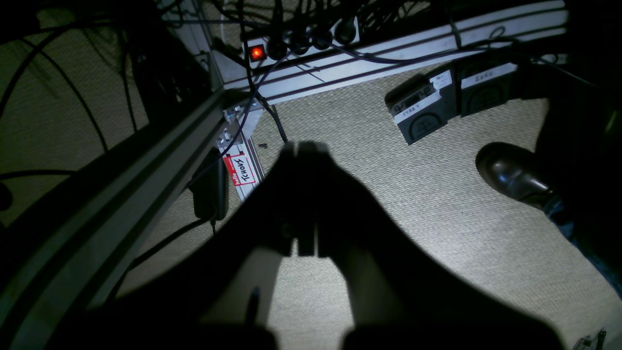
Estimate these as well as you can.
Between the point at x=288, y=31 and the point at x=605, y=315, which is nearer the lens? point at x=288, y=31
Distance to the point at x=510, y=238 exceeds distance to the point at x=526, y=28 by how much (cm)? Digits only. 34.8
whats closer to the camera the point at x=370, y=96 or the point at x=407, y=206 point at x=370, y=96
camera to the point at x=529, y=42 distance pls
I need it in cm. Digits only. 46.1
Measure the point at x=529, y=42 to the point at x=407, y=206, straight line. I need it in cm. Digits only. 43.0
